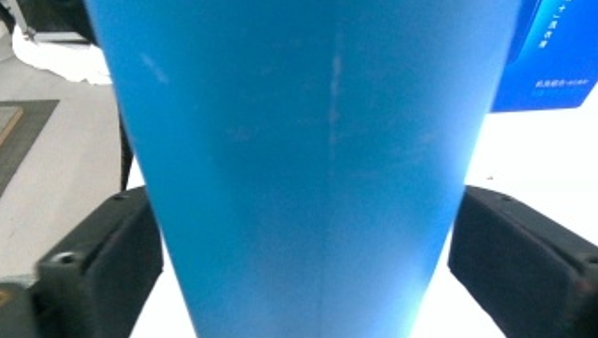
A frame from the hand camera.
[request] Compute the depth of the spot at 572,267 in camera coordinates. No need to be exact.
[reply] Approximately 67 millimetres.
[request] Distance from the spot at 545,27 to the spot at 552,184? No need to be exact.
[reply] Approximately 118 millimetres.
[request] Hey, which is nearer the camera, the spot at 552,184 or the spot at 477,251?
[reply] The spot at 477,251.
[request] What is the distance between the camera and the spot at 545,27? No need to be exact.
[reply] Approximately 306 millimetres.
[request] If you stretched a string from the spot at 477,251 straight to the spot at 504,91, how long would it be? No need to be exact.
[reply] Approximately 295 millimetres.
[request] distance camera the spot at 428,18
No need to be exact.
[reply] Approximately 51 millimetres.
